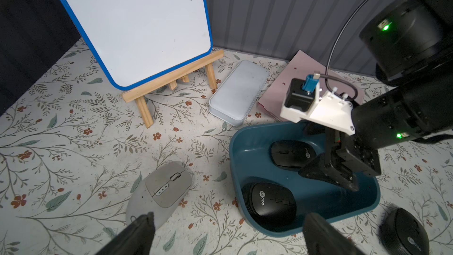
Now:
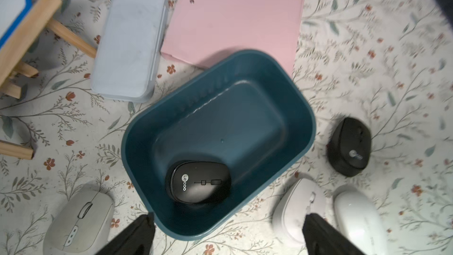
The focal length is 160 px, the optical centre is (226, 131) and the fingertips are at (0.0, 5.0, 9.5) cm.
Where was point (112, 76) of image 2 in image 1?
[225, 102]
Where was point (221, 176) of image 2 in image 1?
[290, 200]
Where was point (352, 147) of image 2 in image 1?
[409, 234]
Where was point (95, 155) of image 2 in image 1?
[189, 145]
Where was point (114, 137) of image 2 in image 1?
[206, 139]
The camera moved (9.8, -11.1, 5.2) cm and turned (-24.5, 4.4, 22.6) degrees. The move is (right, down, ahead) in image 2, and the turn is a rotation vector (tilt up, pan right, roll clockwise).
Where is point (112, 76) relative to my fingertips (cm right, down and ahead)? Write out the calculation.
Match in image 1: (225, 102)
Lens distortion: small
With the camera's turn undone = (225, 102) rotated by (24.5, -4.4, -22.6) degrees = (183, 28)
Shift in x = 183 - 112 = 71 px
Pixels from centre = 183 - 226 = -43 px
Depth = (focal length × move right - pixels from centre × move ahead) / shift = (160 × 9.8 - (-43) × 5.2) / 71 = (1568 - (-223.6)) / 71 = 1791.6 / 71 = 25.2 cm
Right of the camera ≈ -17.9 cm
Down from the camera ≈ -8.2 cm
Offset = (right, down, depth) - fingertips = (-17.9, -8.2, 25.2) - (0.0, 5.0, 9.5) = (-17.9, -13.2, 15.7) cm
Would closing now pinch that exact spot? no
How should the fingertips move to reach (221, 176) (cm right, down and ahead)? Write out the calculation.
Match in image 1: (290, 200)
Lens distortion: small
With the camera's turn undone = (290, 200) rotated by (24.5, -4.4, -22.6) degrees = (280, 104)
Shift in y = 104 - 176 = -72 px
Pixels from centre = 104 - 131 = -27 px
Depth = (focal length × move down - pixels from centre × move ahead) / shift = (160 × (-11.1) - (-27) × 5.2) / (-72) = (-1776 - (-140.4)) / (-72) = -1635.6 / (-72) = 22.7 cm
Right of the camera ≈ -0.7 cm
Down from the camera ≈ 6.0 cm
Offset = (right, down, depth) - fingertips = (-0.7, 6.0, 22.7) - (0.0, 5.0, 9.5) = (-0.7, 1.0, 13.2) cm
Would closing now pinch that exact spot? no
